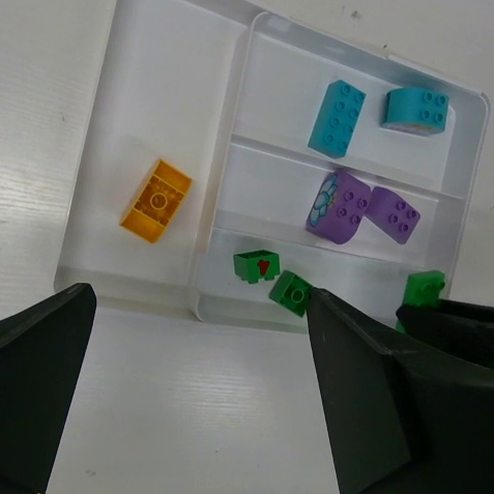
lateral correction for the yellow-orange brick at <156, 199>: left
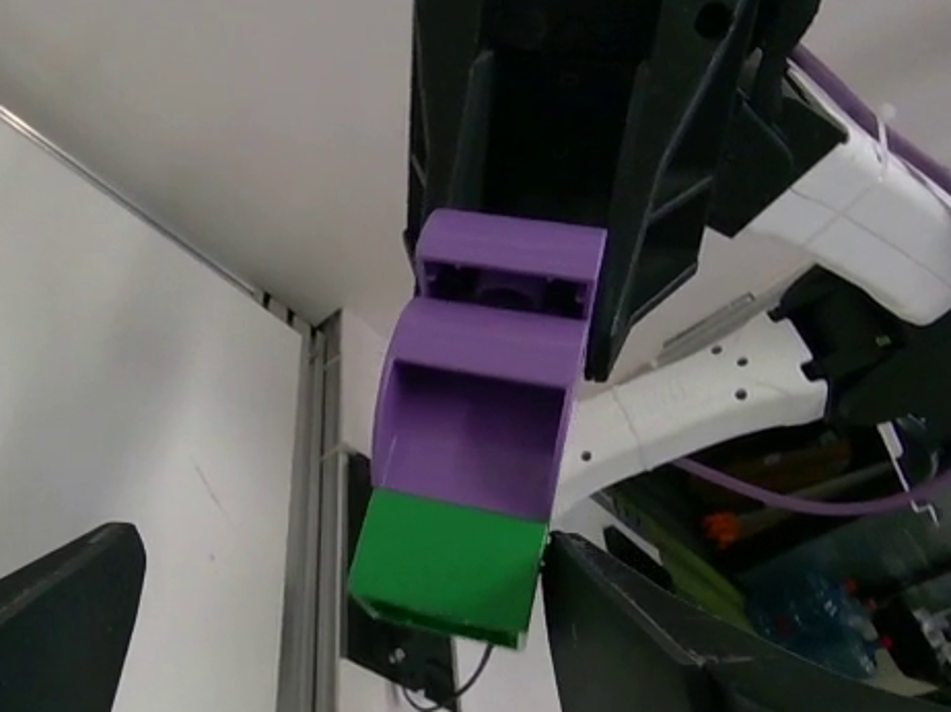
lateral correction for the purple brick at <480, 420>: right
